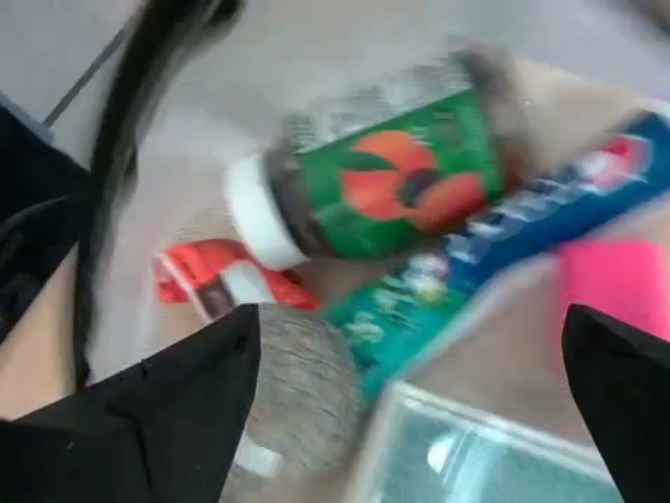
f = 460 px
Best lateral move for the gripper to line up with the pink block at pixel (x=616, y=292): right.
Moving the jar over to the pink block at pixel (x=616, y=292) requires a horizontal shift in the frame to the right.
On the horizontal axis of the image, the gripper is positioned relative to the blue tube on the left.
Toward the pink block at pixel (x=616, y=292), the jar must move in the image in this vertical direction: down.
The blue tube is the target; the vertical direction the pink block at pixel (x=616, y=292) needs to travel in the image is up.
